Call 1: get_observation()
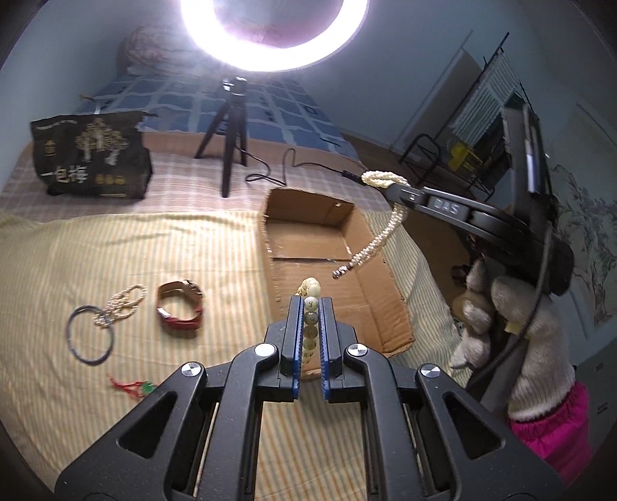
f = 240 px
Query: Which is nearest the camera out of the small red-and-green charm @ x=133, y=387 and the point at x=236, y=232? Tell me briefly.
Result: The small red-and-green charm @ x=133, y=387 is closest.
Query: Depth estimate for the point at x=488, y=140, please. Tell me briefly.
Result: About 166.7 centimeters from the camera.
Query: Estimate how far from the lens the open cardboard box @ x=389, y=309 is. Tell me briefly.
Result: Maybe 32.5 centimeters.
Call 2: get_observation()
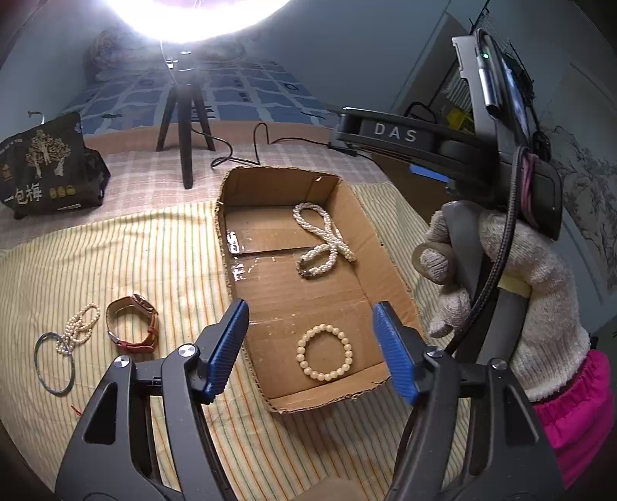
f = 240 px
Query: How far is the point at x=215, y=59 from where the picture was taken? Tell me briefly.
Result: Roughly 73.8 centimeters.
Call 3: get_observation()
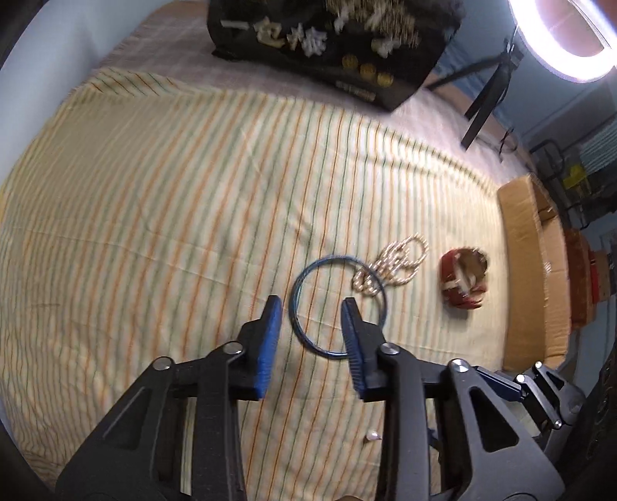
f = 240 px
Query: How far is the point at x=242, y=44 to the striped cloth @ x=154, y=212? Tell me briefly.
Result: Looks like 19.8 centimeters.
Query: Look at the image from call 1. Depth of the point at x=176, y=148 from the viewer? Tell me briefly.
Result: Maybe 41.7 centimeters.
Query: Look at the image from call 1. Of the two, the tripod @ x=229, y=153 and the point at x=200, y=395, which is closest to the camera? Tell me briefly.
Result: The point at x=200, y=395, I think.
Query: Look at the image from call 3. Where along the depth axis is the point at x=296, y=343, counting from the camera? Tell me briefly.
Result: The depth is 14.1 centimeters.
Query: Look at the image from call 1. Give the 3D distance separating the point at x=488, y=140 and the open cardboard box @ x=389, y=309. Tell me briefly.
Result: About 238.3 centimeters.
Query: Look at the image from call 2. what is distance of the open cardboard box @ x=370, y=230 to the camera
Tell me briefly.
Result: It's about 28.9 centimeters away.
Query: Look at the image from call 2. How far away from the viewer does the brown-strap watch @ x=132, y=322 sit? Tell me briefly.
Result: Its depth is about 18.4 centimeters.
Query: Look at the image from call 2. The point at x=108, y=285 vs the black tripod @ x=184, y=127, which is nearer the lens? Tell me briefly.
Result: The point at x=108, y=285 is closest.
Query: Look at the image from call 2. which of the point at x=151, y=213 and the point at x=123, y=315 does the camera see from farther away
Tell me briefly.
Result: Probably the point at x=151, y=213.
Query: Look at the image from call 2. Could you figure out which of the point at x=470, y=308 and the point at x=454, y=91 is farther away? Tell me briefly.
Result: Probably the point at x=454, y=91.
